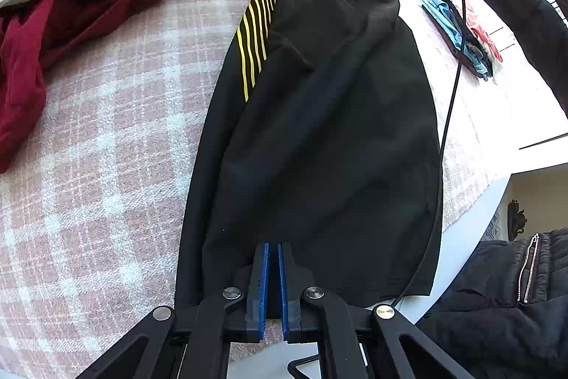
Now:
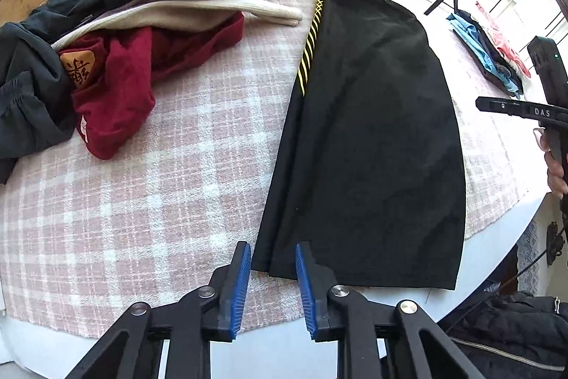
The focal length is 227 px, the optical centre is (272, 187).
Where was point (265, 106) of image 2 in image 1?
[187, 76]
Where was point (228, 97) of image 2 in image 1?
[138, 69]
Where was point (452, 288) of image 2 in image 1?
[427, 293]
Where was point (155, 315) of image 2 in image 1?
on the gripper
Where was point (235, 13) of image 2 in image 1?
out of view
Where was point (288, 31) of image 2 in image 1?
out of view
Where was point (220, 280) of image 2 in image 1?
on the gripper
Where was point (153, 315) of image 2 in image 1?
on the gripper
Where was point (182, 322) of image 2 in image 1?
on the gripper
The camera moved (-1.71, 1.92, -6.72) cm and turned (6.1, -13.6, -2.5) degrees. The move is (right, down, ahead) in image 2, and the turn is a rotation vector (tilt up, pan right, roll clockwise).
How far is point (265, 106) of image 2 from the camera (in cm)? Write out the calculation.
Same point in image 1: (187, 76)
Lens distortion: too large to triangulate
Depth ≈ 23.7 cm
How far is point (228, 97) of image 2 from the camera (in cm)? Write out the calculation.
Same point in image 1: (138, 69)
Lens distortion: too large to triangulate
Depth ≈ 23.9 cm
